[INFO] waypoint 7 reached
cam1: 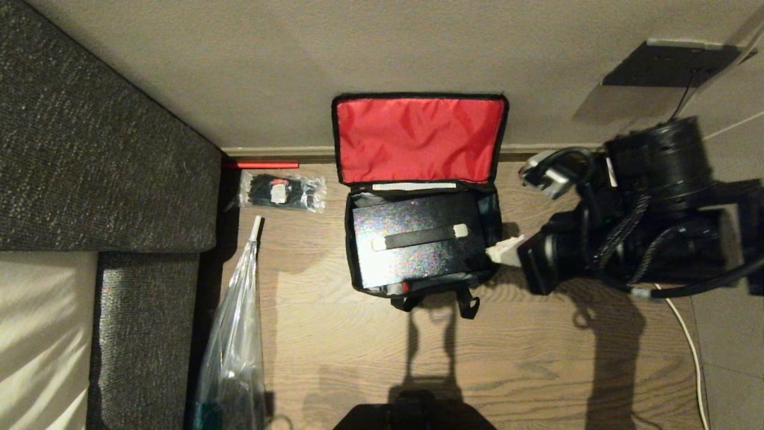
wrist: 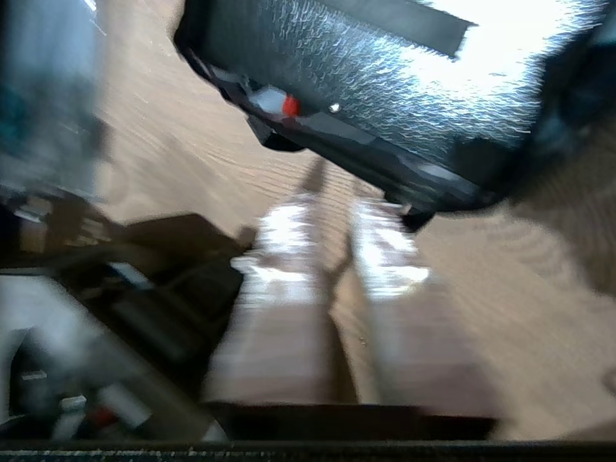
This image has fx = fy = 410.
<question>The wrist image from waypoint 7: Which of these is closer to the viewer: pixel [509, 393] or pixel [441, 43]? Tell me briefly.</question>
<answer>Looks like pixel [441, 43].</answer>
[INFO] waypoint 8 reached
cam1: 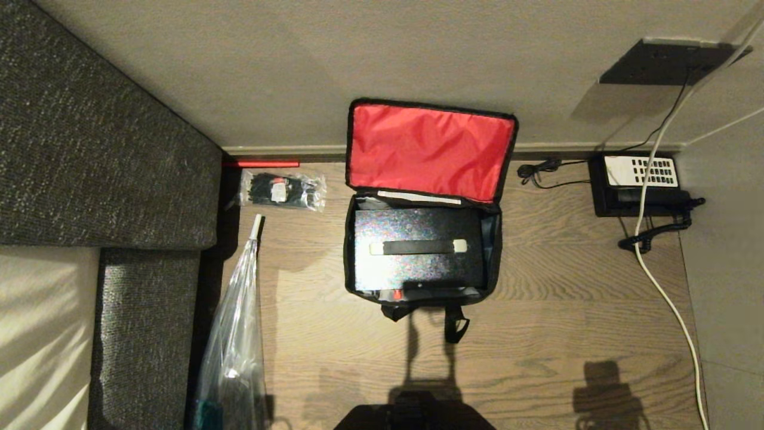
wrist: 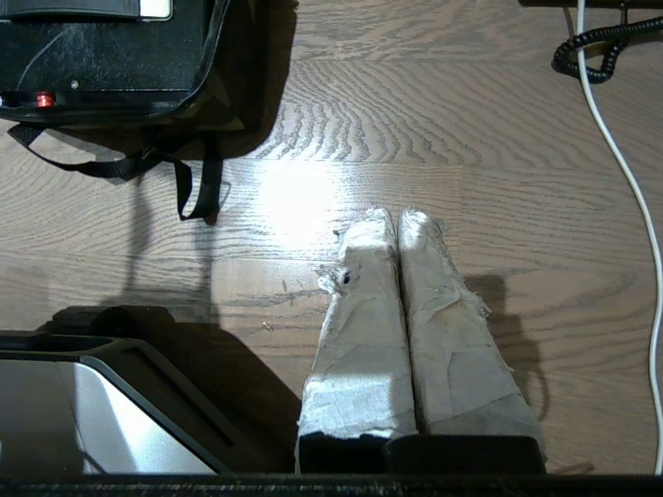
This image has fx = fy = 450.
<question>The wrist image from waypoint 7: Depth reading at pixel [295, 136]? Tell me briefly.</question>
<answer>Roughly 36.2 cm.</answer>
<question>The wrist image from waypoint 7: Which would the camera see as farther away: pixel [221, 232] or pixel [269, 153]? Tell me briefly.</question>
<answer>Probably pixel [221, 232].</answer>
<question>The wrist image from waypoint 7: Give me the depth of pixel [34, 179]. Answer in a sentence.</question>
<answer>Pixel [34, 179] sits about 66.3 cm away.</answer>
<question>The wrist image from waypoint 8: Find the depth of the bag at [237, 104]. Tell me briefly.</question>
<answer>Estimated at 51.4 cm.</answer>
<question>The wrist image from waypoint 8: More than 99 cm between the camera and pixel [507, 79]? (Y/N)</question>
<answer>N</answer>
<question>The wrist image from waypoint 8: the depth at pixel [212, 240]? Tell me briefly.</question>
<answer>About 60.2 cm from the camera.</answer>
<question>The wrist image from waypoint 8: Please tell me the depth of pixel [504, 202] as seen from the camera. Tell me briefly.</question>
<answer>Maybe 56.8 cm.</answer>
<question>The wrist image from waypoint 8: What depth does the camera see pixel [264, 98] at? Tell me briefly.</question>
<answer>Close to 59.6 cm.</answer>
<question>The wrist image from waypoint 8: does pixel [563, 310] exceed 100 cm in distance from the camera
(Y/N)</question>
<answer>N</answer>
